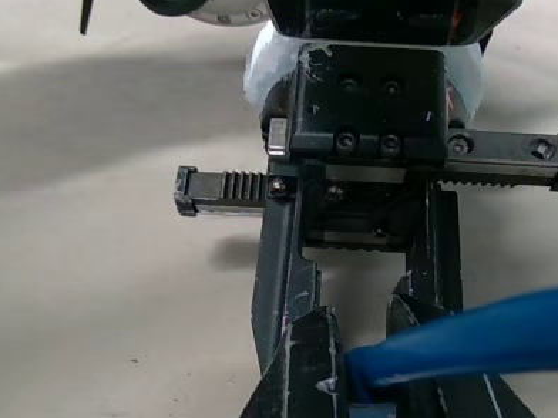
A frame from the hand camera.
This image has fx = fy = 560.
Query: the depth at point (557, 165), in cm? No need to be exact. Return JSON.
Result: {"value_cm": 13}
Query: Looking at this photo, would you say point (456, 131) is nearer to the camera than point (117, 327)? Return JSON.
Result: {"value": true}
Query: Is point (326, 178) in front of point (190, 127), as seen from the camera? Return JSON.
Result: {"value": true}
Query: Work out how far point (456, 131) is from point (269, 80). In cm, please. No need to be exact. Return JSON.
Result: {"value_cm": 5}
